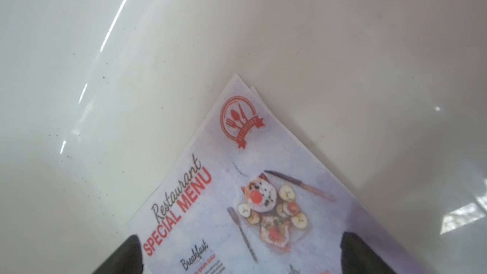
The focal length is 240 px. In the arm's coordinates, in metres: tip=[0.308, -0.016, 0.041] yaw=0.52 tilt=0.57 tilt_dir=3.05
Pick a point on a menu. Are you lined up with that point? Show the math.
Menu: pixel (240, 226)
Going straight down, the gripper lands at: (271, 213)
Error right in the picture ≈ -0.017 m
Error up in the picture ≈ -0.012 m
Picture right, in the arm's axes = (cos(yaw), sin(yaw)) = (cos(0.52), sin(0.52)) = (0.868, 0.497)
Picture up, in the arm's axes = (-sin(yaw), cos(yaw)) = (-0.497, 0.868)
Move = error right × picture right + error up × picture up = -0.017 × (0.868, 0.497) + (-0.012) × (-0.497, 0.868) = (-0.009, -0.019) m
Goal = tip + move = (0.308, -0.016) + (-0.009, -0.019) = (0.299, -0.035) m
Length of the move = √((-0.009)² + (-0.019)²) = 0.021 m
Lined up (within 0.02 m)? 0.021 ≥ 0.02, so no
